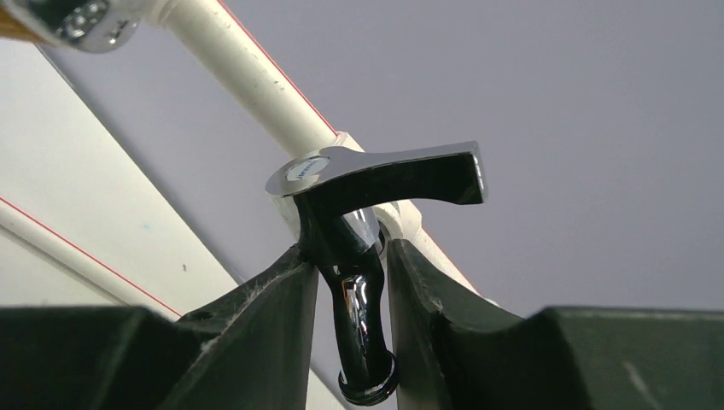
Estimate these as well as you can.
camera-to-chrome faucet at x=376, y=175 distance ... 0.107 meters.
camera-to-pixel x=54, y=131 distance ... 0.524 meters.
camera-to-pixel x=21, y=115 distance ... 0.497 meters.
